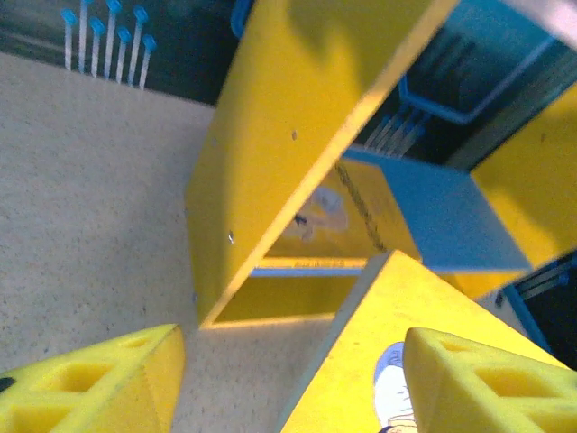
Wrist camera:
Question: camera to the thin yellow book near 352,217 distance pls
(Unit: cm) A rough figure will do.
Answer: 39 centimeters

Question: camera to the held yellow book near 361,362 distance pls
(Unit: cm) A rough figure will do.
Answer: 21 centimeters

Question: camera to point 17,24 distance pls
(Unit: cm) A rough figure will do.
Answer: 50 centimeters

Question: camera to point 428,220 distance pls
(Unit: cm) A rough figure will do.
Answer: 50 centimeters

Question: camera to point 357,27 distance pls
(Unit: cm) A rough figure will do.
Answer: 19 centimeters

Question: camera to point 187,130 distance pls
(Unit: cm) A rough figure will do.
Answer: 60 centimeters

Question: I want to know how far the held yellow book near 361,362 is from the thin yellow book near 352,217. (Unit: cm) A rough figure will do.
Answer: 21 centimeters

